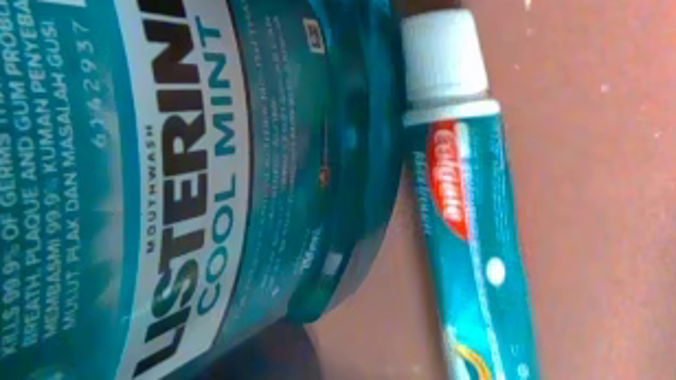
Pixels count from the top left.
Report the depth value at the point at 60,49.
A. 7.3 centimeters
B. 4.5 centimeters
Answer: A. 7.3 centimeters
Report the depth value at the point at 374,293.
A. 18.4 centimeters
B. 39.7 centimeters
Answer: A. 18.4 centimeters
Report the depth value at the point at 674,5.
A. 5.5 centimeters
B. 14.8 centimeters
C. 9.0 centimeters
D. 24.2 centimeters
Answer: B. 14.8 centimeters
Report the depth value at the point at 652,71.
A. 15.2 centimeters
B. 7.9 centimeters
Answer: A. 15.2 centimeters
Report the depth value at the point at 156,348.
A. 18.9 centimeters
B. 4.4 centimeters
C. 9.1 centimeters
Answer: C. 9.1 centimeters
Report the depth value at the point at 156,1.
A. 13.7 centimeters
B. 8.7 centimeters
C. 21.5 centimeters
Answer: B. 8.7 centimeters
